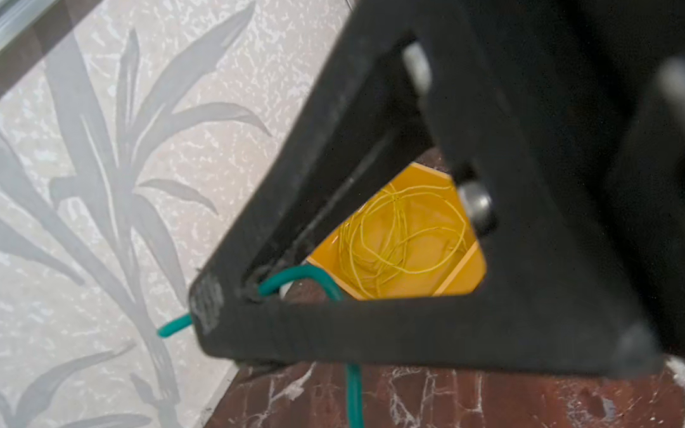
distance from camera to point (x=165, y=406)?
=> approx. 20.8 in
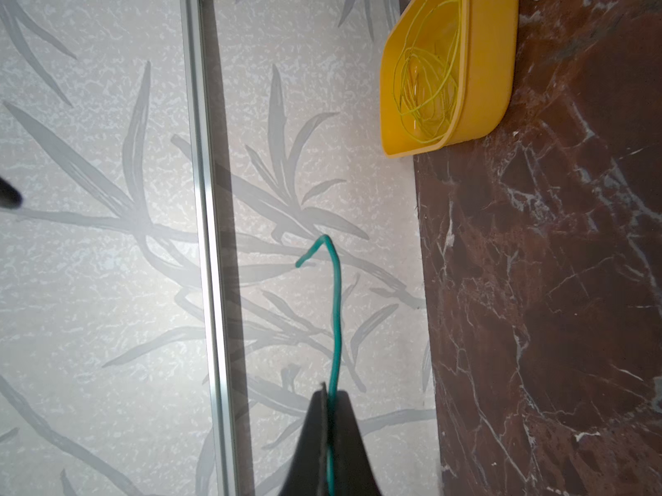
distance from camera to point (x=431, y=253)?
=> approx. 18.7 in
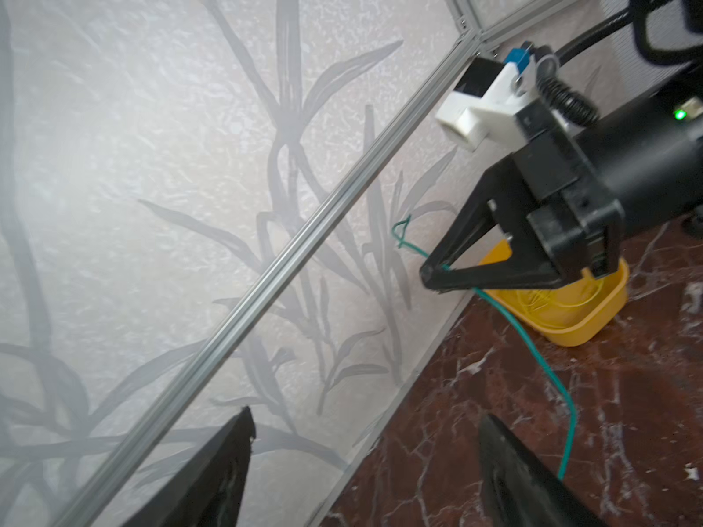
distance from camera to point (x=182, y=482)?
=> approx. 2.7 in
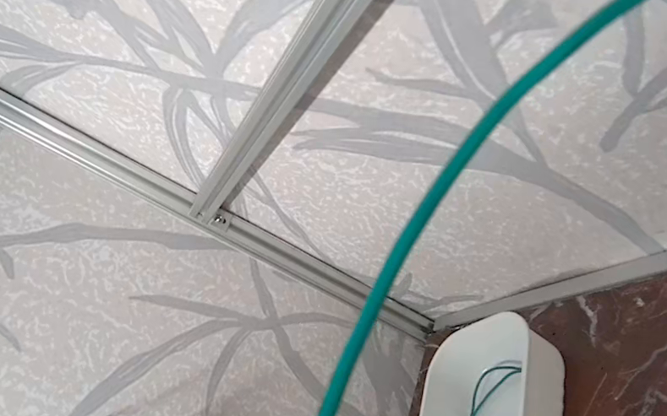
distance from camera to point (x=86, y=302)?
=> approx. 28.8 in
